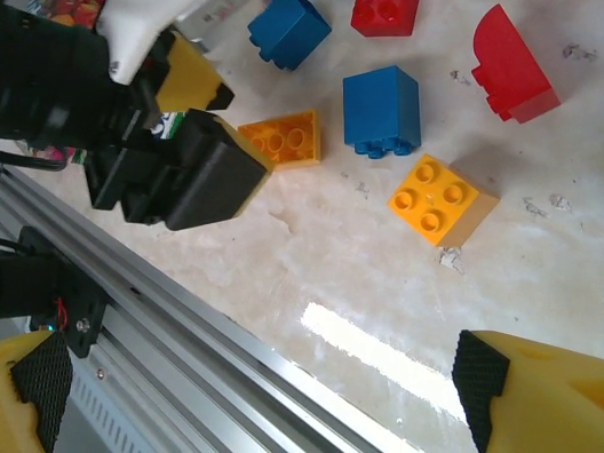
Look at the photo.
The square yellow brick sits 13.8 cm from the gripper's fingertips.
